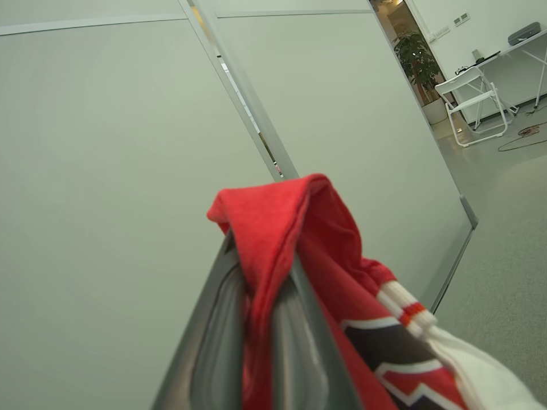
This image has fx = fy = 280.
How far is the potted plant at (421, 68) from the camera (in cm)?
389.1
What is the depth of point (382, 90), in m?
1.162
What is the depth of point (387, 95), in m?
1.174
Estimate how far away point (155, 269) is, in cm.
51.1
